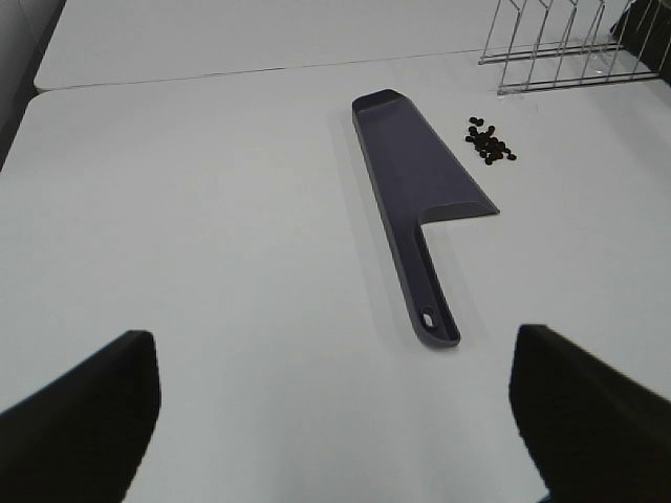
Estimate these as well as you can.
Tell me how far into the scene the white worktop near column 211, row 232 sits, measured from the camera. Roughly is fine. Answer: Estimated at 0.48 m.
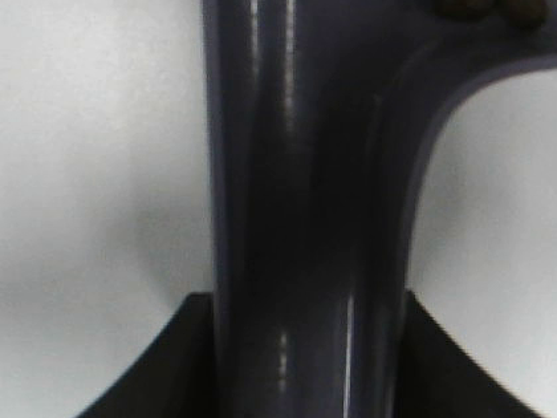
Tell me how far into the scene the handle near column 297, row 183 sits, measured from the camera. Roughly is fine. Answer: Estimated at 0.12 m.
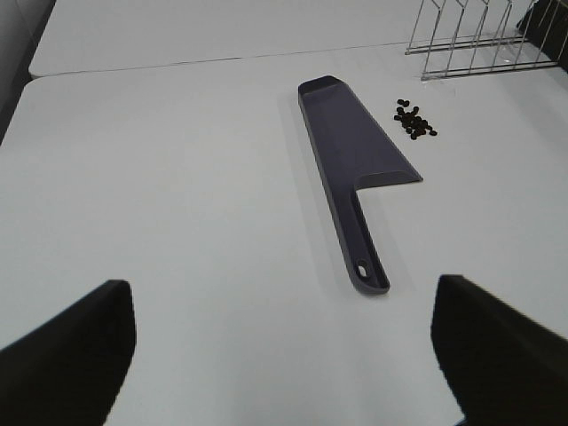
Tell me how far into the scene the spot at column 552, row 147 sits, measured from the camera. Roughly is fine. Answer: Estimated at 0.53 m.
